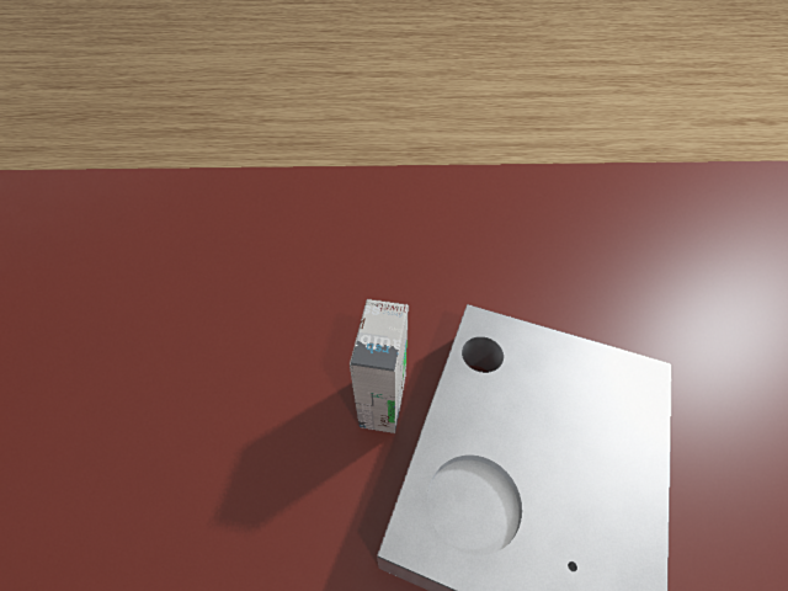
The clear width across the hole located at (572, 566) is 0.4 cm.
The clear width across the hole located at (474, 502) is 4.4 cm.
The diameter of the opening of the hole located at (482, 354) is 2.4 cm.
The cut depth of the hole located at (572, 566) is 0.7 cm.
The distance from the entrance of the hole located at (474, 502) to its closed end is 0.7 cm.
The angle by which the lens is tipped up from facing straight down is 38°.
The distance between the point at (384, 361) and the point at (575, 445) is 10.5 cm.
